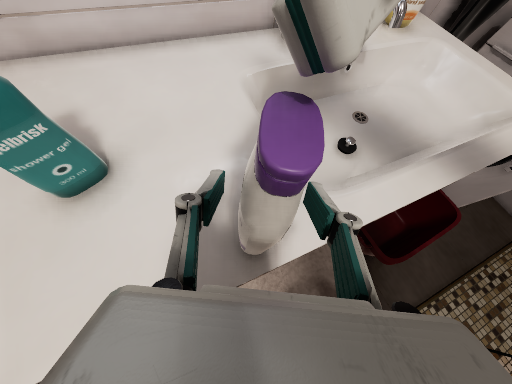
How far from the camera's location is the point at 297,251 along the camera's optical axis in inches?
9.52

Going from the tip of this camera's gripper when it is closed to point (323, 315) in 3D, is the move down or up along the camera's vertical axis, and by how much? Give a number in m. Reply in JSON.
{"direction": "down", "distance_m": 0.029}

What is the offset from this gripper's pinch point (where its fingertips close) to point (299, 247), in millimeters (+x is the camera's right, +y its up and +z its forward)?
(48, -70, 72)

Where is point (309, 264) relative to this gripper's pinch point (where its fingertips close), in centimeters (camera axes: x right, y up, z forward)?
(28.6, -39.7, 86.4)

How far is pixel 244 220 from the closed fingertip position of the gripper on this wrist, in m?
0.054

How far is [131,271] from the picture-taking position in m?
0.214

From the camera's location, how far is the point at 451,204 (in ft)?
3.282

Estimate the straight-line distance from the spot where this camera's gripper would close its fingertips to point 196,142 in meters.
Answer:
0.183

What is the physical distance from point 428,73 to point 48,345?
0.943 metres

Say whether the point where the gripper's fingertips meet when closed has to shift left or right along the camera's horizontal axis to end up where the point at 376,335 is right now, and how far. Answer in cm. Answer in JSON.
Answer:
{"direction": "right", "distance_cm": 2.0}

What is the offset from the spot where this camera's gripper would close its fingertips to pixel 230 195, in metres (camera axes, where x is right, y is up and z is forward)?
(-0.045, -0.003, 0.094)

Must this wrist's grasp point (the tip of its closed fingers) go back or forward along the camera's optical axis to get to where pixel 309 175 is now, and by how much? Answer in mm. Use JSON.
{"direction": "back", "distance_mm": 98}

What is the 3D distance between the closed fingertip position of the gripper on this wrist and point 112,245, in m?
0.197

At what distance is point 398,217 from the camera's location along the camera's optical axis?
1.221 metres

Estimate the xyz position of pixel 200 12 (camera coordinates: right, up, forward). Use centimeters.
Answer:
(-11.5, 37.1, 38.9)

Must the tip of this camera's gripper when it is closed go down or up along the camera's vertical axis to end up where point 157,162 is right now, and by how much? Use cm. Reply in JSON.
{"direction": "up", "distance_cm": 4.6}

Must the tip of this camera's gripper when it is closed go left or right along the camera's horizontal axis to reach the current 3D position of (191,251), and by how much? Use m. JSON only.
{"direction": "left", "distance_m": 0.038}

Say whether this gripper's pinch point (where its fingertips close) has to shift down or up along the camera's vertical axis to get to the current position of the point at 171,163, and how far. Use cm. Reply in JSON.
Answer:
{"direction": "up", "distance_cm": 4.4}

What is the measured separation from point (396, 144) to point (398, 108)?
0.142m

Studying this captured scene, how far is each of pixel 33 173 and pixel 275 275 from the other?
0.983 meters
